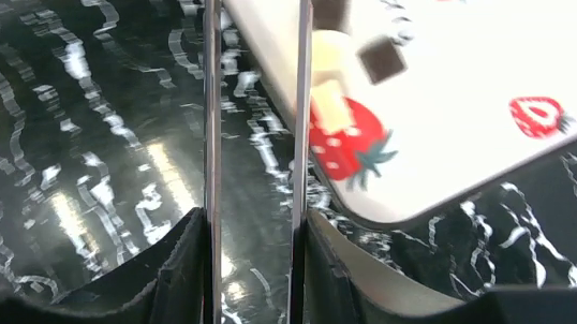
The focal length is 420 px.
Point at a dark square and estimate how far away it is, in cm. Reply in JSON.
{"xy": [381, 59], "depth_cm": 30.2}
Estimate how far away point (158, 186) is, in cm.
35.3
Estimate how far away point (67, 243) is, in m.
0.377
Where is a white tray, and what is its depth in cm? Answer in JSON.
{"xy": [513, 41], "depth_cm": 29.1}
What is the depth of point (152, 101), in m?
0.333
